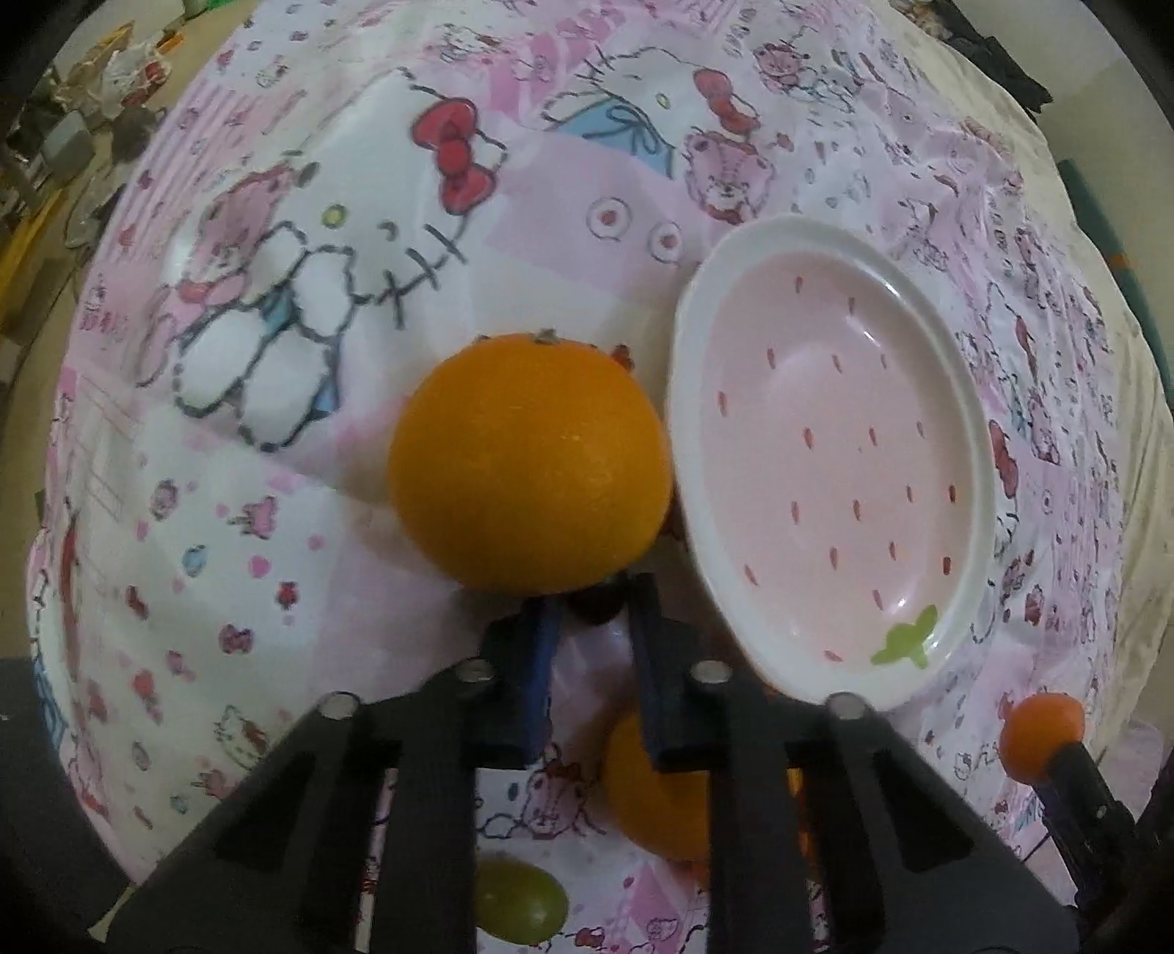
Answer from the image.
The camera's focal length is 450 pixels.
> Based on the photo, is the large orange at (532, 475) too wide to grip with fingers that open to 4 cm? Return a boolean.
true
> For the pink plate at (833, 448) to reach the location of the large orange at (532, 475), what distances along the camera's left/right, up/down and forward/back are needed?
11.0 cm left, 1.0 cm down and 8.8 cm back
> Which way does the cloth at (373, 187) need to move, left or right, to be horizontally centred in the photo?
right
> What depth direction, closer to the camera or farther from it, takes the pink plate at (833, 448) to the cloth at (373, 187)?
closer
> Which way, up or down in the image, would the pink plate at (833, 448) have to slide to end up at the cloth at (373, 187)?
up
